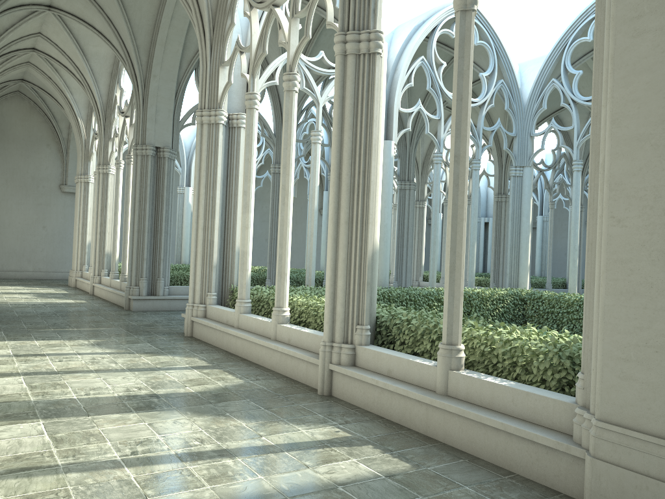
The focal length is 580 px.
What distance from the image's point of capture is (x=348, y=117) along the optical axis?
6.44m

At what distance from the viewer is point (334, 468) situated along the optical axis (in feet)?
13.8

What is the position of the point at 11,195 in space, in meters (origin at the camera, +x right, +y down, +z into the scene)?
(-13.31, -2.25, 23.87)

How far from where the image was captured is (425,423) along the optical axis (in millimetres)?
5134

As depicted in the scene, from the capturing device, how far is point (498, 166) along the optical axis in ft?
70.0

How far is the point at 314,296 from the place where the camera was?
26.9ft

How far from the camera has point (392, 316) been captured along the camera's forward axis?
6.65 m

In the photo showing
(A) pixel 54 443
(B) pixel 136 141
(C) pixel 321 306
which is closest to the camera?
(A) pixel 54 443

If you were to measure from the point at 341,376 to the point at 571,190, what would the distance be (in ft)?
67.4

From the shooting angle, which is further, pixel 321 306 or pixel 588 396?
pixel 321 306

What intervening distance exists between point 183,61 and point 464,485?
13012mm

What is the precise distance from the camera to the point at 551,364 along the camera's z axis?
4.77m

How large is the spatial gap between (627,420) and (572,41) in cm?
1263

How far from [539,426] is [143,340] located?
7158 mm

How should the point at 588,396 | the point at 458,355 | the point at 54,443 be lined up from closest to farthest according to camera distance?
the point at 588,396 < the point at 54,443 < the point at 458,355

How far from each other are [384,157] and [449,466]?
8.75 meters

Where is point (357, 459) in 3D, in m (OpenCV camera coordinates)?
(0.19, 1.62, 4.44)

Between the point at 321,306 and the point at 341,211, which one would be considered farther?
the point at 321,306

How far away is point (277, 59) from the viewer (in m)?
11.1

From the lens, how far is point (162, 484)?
3806 millimetres

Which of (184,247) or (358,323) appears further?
(184,247)

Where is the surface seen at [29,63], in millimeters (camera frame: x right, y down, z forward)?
(-10512, -6456, 19983)

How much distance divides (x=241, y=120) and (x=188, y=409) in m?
6.22
